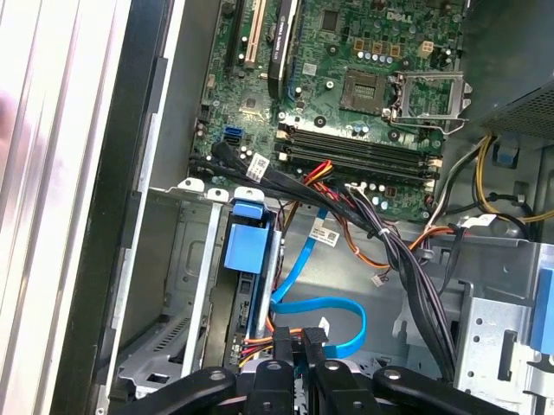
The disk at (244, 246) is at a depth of 7.8 in.
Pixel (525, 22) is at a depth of 10.1 in.
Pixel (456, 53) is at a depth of 13.7 in.
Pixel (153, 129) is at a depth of 7.5 in.
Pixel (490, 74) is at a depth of 11.5 in.
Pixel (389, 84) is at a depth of 13.6 in.
